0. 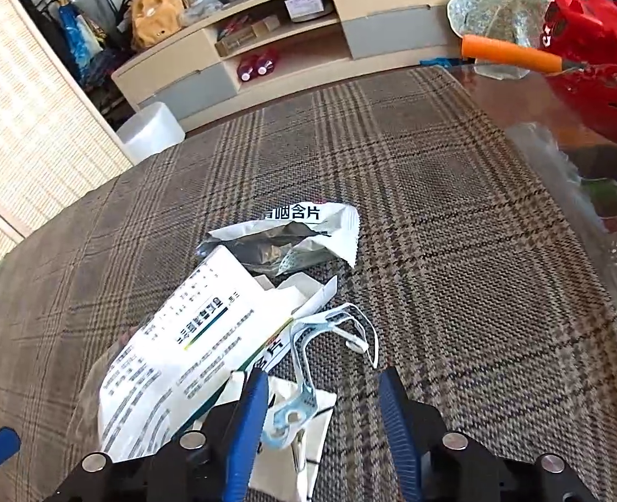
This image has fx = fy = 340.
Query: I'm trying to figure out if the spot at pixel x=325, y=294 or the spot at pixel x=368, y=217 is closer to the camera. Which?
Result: the spot at pixel x=325, y=294
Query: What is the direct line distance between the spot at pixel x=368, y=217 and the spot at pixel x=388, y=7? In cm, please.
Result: 122.8 cm
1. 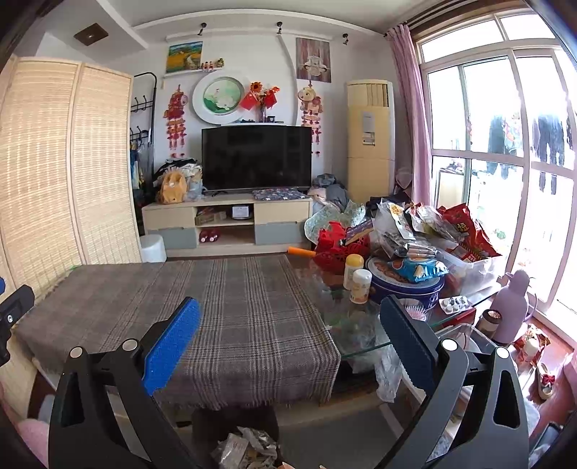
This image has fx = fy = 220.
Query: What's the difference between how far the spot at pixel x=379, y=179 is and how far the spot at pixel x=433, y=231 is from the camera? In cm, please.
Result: 124.9 cm
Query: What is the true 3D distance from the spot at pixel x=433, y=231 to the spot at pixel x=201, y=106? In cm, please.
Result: 225.4 cm
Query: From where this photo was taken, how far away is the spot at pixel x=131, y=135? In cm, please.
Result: 175.6 cm
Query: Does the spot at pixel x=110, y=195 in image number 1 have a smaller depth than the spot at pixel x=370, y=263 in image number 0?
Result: no
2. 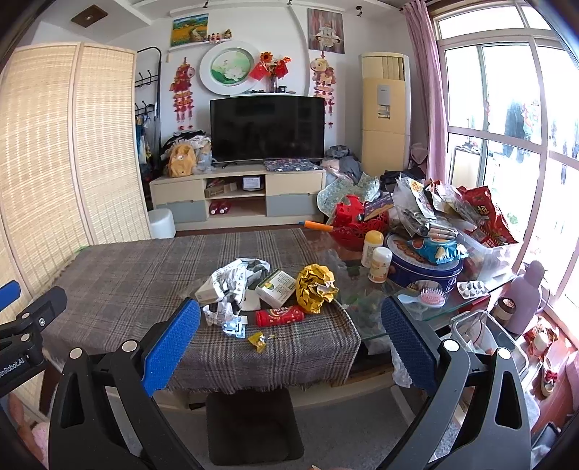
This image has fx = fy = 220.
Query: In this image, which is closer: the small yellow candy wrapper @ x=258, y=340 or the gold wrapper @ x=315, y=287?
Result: the small yellow candy wrapper
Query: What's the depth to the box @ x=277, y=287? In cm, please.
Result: 46.4 cm
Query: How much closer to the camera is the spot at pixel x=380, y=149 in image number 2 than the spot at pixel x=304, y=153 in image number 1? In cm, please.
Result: 31.0 cm
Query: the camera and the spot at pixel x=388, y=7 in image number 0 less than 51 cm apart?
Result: no
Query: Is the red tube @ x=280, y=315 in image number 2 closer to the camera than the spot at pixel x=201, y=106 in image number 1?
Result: yes
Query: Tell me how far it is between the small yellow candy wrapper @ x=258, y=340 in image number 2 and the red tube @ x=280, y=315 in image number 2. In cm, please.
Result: 6.9 cm
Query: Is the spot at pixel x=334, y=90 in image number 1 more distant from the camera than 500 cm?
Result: no
